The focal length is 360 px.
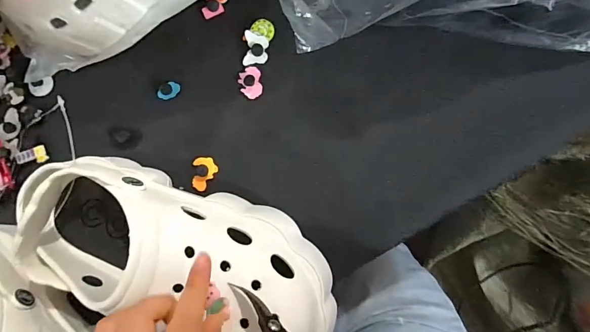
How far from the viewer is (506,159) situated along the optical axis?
321mm

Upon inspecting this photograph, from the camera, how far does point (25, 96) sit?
0.377m

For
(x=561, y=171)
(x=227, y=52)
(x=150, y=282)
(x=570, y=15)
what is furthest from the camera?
(x=561, y=171)

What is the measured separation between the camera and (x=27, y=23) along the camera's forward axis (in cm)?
31.4

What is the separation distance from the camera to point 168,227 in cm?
26.3

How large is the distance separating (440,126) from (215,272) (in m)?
0.237

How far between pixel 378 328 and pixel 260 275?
282mm

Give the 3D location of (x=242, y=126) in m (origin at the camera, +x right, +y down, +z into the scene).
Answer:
(-0.052, -0.038, 0.352)

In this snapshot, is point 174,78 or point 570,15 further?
point 174,78

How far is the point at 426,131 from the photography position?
0.338 metres

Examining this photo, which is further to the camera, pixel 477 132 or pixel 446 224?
pixel 446 224

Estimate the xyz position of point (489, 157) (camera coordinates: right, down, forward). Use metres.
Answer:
(0.176, -0.008, 0.326)

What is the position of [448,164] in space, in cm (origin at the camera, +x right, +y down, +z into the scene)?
(14.1, -0.1, 33.2)

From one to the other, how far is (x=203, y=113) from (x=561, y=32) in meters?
0.322

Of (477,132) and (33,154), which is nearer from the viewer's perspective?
(477,132)

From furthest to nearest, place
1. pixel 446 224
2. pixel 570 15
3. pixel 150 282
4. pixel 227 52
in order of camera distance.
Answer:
1. pixel 446 224
2. pixel 227 52
3. pixel 570 15
4. pixel 150 282

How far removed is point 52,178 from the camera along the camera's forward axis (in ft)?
0.864

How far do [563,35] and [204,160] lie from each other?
331 millimetres

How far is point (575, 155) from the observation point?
504 millimetres

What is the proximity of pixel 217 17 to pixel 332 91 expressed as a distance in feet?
0.458

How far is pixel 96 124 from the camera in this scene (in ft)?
1.172

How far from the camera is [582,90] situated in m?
0.312

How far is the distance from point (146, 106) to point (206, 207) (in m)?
0.139
